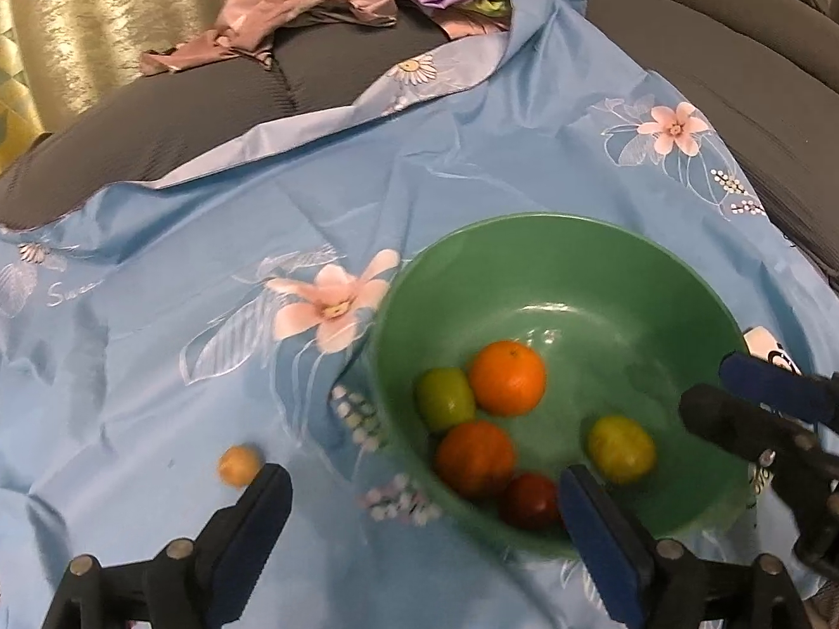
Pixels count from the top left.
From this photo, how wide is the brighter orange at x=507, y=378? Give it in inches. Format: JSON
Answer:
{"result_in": 1.7}
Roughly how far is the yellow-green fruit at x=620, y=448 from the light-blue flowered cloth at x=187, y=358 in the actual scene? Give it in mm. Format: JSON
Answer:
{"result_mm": 284}
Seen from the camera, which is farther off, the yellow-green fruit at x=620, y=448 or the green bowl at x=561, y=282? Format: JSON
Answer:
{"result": "green bowl"}
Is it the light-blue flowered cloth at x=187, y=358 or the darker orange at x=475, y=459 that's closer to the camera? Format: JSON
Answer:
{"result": "darker orange"}
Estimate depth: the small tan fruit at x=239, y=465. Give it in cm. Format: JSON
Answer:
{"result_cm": 20.5}
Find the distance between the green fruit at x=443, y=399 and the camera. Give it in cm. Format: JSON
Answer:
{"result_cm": 21.6}
